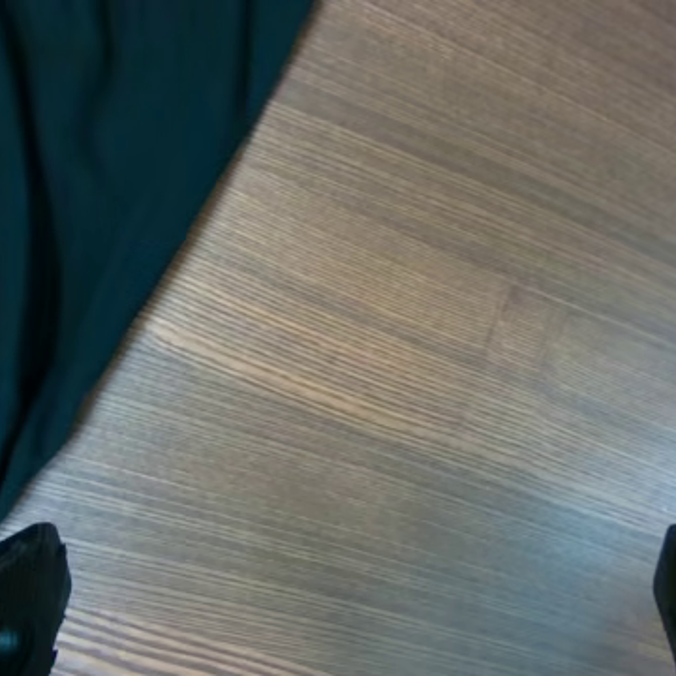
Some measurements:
The lateral shift required before the jaws line up with the dark garment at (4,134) is 154 millimeters left.
In the pointing direction, the distance still to close between the jaws and the dark garment is 198 millimeters.
The vertical component of the dark garment's offset from the gripper axis, in the wrist image, is 37 millimeters up.
